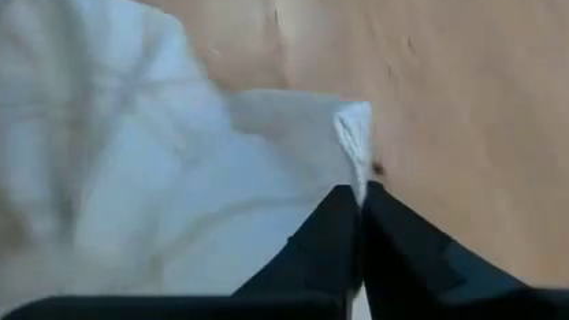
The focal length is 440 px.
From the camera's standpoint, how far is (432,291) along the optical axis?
0.059m

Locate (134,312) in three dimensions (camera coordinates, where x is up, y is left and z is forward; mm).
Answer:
(-11, 11, 35)

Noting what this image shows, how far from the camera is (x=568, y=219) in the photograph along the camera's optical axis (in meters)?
0.206

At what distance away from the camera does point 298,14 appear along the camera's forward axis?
280 millimetres

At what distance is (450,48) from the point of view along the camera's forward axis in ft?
0.794

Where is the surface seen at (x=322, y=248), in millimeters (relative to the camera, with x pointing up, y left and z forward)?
(-14, -6, 71)

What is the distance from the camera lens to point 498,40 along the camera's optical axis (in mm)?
234

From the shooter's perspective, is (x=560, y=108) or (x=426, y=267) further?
(x=560, y=108)

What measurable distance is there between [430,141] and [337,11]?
0.102 m

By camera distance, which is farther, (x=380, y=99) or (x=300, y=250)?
(x=380, y=99)

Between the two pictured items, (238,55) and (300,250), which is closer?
(300,250)

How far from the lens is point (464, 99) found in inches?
9.20

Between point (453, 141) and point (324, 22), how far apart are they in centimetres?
10.9

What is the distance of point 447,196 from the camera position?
227 mm

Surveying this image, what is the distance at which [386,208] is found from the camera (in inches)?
3.47

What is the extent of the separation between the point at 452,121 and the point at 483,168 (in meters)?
0.030

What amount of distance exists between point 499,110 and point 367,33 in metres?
0.089

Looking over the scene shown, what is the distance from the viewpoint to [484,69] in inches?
9.18

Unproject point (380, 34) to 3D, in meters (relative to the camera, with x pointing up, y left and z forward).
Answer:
(0.075, -0.058, 0.258)

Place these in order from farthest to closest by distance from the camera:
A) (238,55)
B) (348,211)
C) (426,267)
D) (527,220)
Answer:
1. (238,55)
2. (527,220)
3. (348,211)
4. (426,267)

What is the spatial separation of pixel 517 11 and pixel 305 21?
0.411ft

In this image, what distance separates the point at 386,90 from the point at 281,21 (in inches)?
3.38

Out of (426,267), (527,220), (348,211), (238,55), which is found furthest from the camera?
(238,55)
